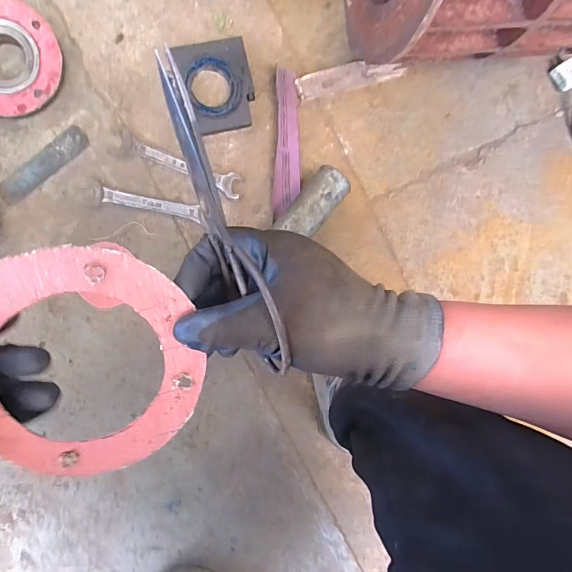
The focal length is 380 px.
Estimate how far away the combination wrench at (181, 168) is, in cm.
59.4
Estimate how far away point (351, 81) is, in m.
0.607
